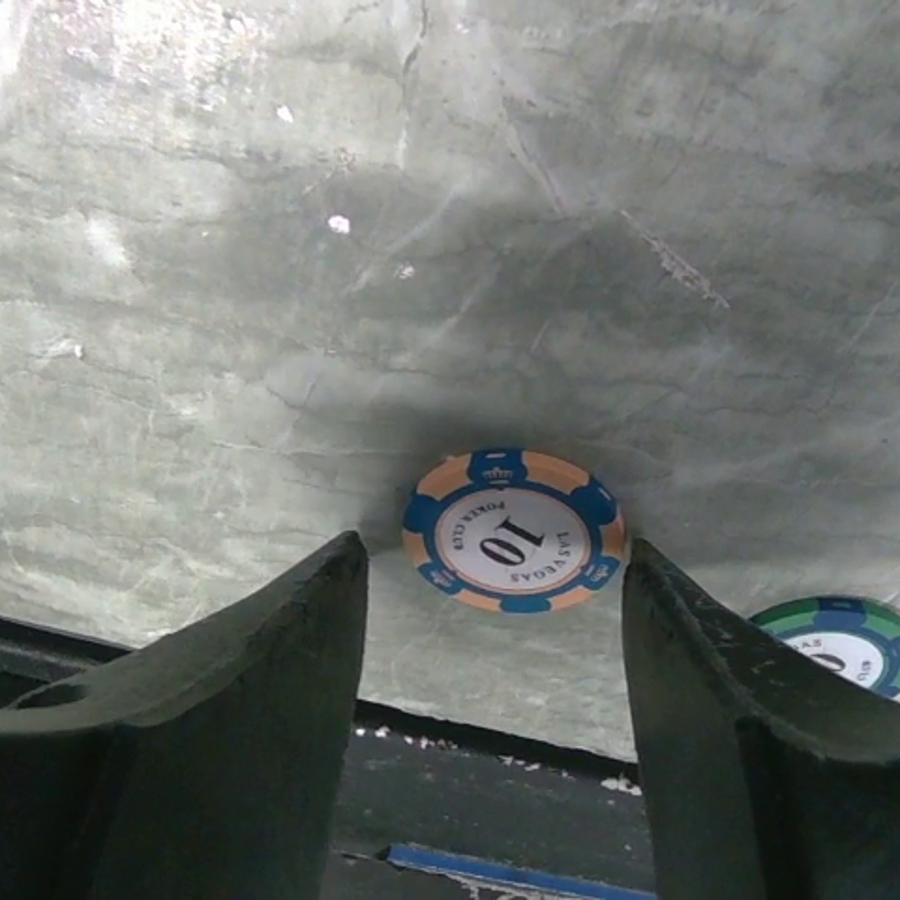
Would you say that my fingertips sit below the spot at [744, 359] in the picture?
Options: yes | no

yes

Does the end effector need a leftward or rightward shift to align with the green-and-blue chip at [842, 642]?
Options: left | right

right

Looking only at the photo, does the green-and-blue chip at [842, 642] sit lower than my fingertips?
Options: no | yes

yes

